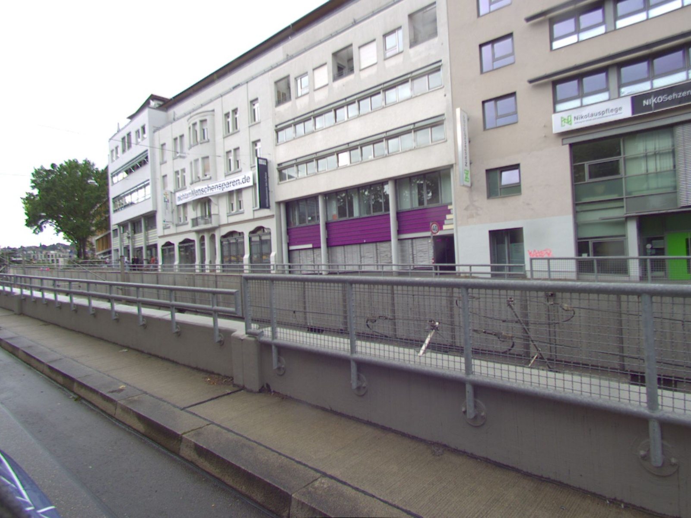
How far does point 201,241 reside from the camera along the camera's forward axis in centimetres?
4257

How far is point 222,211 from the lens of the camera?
39.8 m

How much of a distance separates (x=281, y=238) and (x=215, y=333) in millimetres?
16071

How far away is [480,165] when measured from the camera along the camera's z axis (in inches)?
914

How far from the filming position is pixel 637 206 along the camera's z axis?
1911 cm

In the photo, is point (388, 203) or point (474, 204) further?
point (388, 203)

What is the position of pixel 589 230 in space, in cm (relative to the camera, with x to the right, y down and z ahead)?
(1166, -133, 2036)

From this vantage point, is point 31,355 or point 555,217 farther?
point 555,217

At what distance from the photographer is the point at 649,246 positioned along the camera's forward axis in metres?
19.9

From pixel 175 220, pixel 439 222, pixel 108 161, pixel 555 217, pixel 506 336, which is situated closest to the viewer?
pixel 506 336

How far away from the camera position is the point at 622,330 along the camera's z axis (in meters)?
9.04

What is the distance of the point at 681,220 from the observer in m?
19.1

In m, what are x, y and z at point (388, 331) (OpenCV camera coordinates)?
(1.34, 2.16, 13.20)

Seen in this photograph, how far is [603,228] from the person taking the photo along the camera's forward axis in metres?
20.0

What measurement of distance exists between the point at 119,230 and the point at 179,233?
19.7 m

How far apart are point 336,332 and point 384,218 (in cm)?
1488

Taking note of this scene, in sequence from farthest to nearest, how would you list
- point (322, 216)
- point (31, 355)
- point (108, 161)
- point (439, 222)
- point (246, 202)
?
point (108, 161)
point (246, 202)
point (322, 216)
point (439, 222)
point (31, 355)

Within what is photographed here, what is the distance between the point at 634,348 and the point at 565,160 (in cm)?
1406

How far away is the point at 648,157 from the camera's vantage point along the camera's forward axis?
18880 millimetres

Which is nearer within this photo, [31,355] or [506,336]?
[31,355]

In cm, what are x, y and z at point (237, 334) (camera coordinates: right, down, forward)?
(-464, 317, 1870)

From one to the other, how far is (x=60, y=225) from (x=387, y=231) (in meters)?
66.8

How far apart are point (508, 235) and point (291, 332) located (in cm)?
1328
